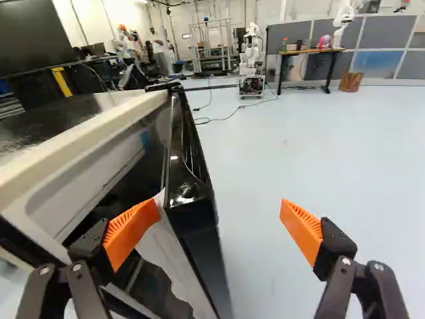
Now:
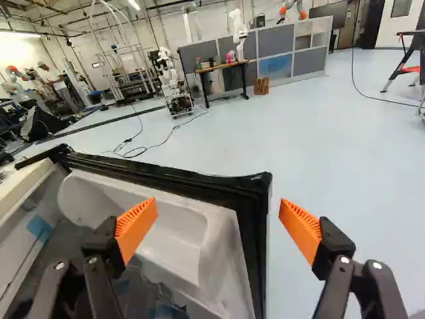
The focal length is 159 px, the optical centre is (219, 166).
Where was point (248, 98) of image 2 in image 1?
[329, 92]
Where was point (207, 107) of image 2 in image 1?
[278, 93]
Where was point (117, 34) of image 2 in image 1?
[211, 7]
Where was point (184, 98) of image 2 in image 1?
[258, 79]
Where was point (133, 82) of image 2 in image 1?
[213, 57]
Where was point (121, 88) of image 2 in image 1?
[201, 61]
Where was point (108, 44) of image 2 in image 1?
[201, 16]
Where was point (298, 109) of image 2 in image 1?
[390, 118]
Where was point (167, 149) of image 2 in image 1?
[226, 125]
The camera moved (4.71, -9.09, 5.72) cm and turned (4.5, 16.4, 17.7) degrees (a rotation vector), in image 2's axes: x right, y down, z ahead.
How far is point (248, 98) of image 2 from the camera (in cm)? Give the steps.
Same point in image 1: (329, 92)
Lens distortion: small
Without the rotation = (329, 92) rotated by (-4.5, -16.4, -17.7) degrees = (249, 95)
Parallax in y = 95 - 98 = -3 px, too small to triangulate
Depth ≈ 345.1 cm
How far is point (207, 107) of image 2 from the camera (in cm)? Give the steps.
Same point in image 1: (278, 93)
Lens distortion: small
Without the rotation = (278, 93) rotated by (-4.5, -16.4, -17.7) degrees = (209, 104)
Parallax in y = 104 - 107 = -3 px, too small to triangulate
Depth ≈ 343.7 cm
